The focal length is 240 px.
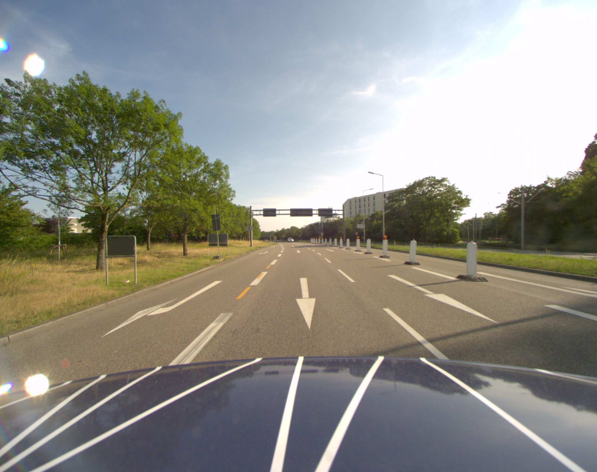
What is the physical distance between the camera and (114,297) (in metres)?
6.95

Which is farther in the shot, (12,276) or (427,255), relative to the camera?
(427,255)

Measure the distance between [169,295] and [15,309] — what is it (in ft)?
10.6

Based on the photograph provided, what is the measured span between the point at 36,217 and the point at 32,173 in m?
25.3

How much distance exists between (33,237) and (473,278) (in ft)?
130

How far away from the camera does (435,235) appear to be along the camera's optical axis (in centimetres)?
4112

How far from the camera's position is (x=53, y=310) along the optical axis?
18.3 ft

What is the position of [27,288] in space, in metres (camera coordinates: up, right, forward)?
(-1.78, -9.20, 8.16)

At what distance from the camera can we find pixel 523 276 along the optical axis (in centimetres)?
835

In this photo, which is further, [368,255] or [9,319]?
[368,255]

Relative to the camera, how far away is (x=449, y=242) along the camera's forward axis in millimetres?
39986

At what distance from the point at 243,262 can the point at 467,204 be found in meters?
45.1

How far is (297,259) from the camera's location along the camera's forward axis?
17.8 metres

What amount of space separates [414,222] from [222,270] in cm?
4662

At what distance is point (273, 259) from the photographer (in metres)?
18.0

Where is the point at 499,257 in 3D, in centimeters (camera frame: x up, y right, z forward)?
(-115, 1078, 1248)

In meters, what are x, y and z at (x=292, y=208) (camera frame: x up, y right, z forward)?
(5.14, -1.13, 44.33)

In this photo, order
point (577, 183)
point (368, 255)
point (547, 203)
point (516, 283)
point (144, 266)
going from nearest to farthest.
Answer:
point (516, 283) < point (144, 266) < point (368, 255) < point (577, 183) < point (547, 203)

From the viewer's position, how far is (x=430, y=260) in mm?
14239

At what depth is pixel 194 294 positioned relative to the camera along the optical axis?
755 centimetres

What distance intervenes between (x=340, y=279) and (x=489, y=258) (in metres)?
8.35

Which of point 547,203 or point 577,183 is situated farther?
point 547,203

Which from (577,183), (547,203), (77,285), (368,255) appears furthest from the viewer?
(547,203)
